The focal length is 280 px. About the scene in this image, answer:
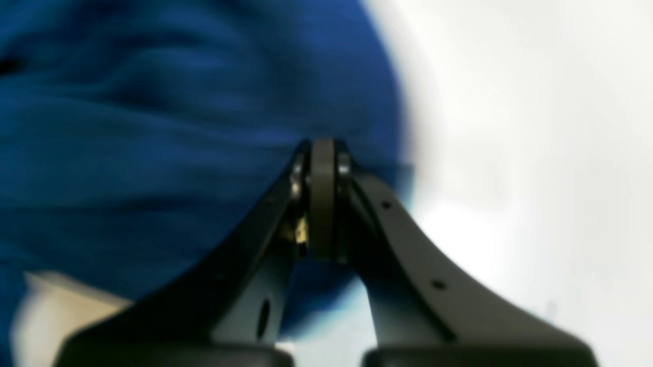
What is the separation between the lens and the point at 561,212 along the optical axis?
0.384 ft

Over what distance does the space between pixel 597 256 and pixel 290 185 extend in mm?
135

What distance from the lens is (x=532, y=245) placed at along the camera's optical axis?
0.390ft

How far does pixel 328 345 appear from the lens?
0.13 meters

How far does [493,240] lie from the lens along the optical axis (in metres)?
0.12

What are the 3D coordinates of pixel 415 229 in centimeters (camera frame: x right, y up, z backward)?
(2.3, -1.2, -7.3)

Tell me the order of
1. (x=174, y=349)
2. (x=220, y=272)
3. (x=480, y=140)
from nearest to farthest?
(x=174, y=349), (x=220, y=272), (x=480, y=140)

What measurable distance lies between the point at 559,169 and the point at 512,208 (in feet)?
0.08

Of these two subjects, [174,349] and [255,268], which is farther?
[255,268]

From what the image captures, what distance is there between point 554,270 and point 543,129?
6.1cm

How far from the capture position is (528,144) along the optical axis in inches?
4.40

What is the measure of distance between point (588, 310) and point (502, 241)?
0.05 meters

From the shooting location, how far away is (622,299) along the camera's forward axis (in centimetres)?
12.1

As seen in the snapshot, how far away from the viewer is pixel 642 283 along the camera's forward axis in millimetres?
119

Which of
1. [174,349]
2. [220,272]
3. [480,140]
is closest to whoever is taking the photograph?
[174,349]

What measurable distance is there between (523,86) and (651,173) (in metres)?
0.06

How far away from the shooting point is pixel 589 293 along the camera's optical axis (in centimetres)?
12.1

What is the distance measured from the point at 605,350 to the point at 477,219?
0.296 ft

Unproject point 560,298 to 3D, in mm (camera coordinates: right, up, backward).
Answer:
(103, -51, -122)

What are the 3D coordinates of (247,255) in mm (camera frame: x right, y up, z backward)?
(-18, -16, -64)

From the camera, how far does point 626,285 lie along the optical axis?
120 mm

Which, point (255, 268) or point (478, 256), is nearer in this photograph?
point (255, 268)

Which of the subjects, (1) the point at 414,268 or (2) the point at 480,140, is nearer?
(1) the point at 414,268
